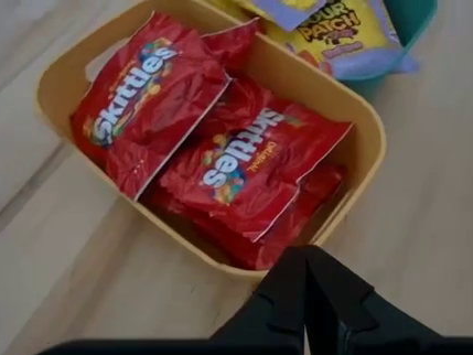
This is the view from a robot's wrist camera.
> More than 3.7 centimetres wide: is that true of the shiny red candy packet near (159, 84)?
Yes
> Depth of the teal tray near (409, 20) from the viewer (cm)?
The teal tray near (409, 20) sits about 23.7 centimetres away.
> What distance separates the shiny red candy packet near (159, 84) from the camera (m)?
Looks like 0.165 metres.
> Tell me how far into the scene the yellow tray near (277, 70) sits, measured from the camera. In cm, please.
18.4 centimetres from the camera.
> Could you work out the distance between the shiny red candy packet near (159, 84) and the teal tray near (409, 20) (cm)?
Straight line: 17.6 centimetres.
